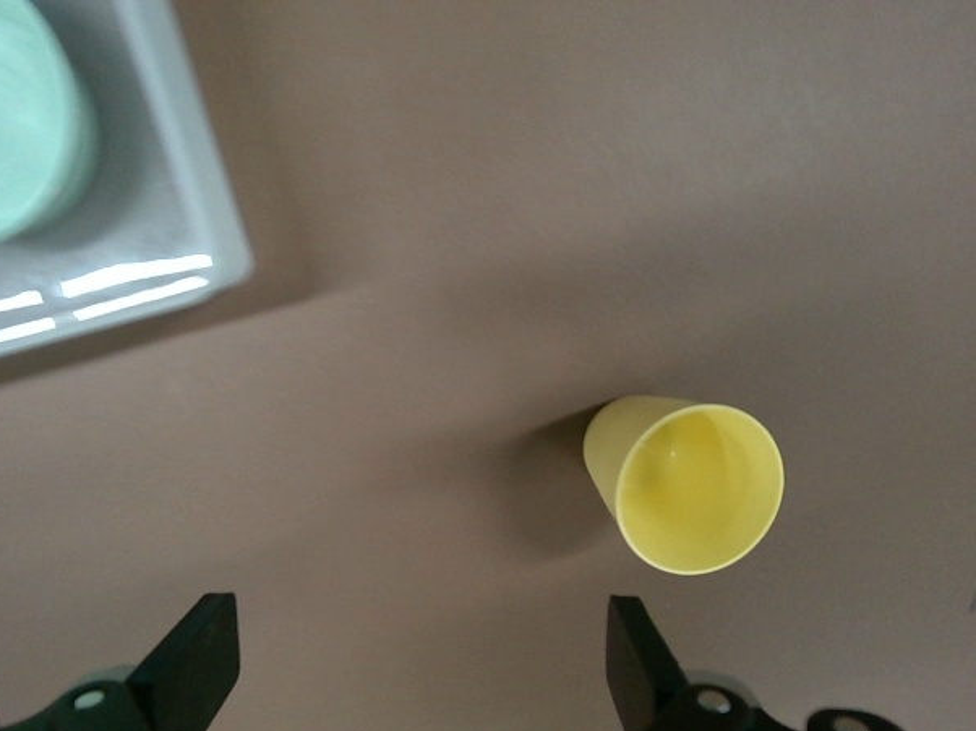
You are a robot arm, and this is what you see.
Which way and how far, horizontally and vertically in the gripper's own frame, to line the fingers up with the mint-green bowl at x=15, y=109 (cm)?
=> Left by 20.1 cm; up by 18.5 cm.
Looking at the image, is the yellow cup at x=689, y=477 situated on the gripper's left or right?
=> Right.
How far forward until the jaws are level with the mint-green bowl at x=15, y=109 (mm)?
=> 146 mm.
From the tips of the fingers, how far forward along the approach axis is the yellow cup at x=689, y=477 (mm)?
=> 160 mm.
